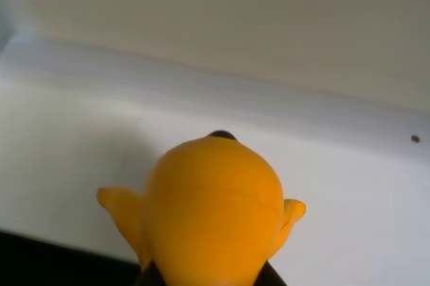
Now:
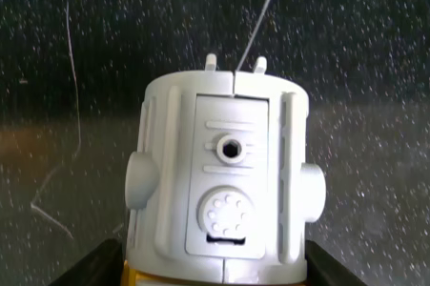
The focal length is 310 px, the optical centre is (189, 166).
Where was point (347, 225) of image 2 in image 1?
out of view
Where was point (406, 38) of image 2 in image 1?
out of view
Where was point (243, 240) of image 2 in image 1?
out of view
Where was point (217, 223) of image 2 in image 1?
out of view
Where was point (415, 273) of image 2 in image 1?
out of view
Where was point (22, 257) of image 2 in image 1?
out of view
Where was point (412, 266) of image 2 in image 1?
out of view
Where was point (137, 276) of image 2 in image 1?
moved
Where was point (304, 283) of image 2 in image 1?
on the gripper
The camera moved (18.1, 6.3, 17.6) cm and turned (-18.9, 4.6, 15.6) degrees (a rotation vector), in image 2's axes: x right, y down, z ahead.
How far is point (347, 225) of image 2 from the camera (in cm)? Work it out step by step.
In image 1: out of view, so can't triangulate
Depth by eye ≈ 13.6 cm
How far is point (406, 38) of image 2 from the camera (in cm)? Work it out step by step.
In image 1: out of view, so can't triangulate
Depth by eye ≈ 15.5 cm
